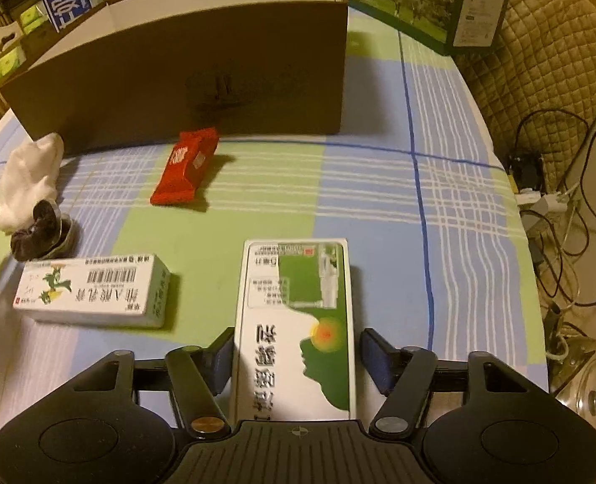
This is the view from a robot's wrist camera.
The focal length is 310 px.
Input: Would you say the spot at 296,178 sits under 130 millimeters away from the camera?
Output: No
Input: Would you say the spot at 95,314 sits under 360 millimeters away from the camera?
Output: Yes
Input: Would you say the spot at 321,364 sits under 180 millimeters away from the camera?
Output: Yes
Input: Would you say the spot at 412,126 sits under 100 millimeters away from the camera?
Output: No
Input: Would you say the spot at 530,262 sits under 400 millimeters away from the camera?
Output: Yes
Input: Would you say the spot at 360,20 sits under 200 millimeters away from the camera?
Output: No
